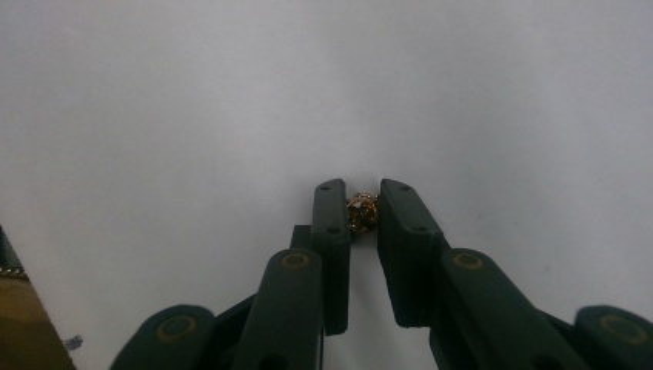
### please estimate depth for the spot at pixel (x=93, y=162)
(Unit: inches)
4.3

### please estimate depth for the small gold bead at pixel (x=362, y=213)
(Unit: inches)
3.7

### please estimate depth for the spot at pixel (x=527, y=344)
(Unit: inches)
1.8

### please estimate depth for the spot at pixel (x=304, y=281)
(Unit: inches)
2.4

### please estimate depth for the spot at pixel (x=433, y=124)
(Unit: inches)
4.4

